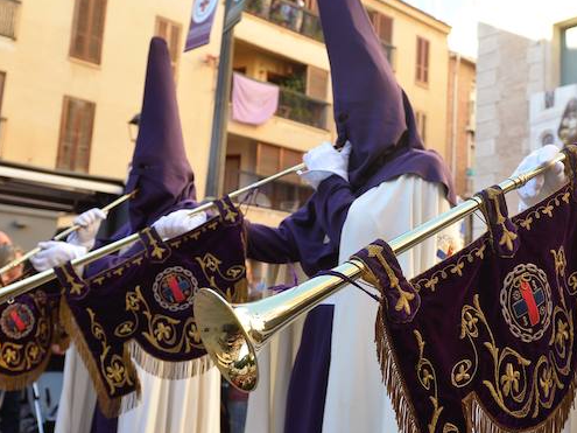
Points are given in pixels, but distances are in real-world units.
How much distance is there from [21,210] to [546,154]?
13931 mm

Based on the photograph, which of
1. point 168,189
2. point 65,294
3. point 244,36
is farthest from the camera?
point 244,36

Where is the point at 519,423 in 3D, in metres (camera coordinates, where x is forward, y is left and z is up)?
(1.92, -0.58, -0.52)

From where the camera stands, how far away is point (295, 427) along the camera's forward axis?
3310 mm

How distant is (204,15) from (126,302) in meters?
4.26

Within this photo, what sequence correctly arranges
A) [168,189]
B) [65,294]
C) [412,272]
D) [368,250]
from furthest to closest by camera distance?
[168,189]
[65,294]
[412,272]
[368,250]

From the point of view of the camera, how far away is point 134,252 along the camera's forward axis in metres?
4.04

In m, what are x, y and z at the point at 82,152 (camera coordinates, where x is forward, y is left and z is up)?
(18.22, 4.68, 1.47)

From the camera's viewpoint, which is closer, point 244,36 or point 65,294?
point 65,294

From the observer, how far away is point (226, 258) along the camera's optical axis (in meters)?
3.57

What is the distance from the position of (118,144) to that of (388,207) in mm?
16368

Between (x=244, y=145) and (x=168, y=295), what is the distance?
1814 centimetres

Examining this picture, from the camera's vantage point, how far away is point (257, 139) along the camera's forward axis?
836 inches

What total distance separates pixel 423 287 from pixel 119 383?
1.90 metres

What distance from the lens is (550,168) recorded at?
2381 mm

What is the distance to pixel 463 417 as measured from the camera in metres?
1.84

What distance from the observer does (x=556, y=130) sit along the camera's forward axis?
1126 centimetres

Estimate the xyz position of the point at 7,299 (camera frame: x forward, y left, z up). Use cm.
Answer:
(360, 125, -37)

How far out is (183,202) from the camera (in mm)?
4274

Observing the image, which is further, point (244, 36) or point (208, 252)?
point (244, 36)

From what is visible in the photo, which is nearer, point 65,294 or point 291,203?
point 65,294

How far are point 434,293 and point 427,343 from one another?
0.13 m

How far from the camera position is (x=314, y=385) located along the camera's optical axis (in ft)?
10.6
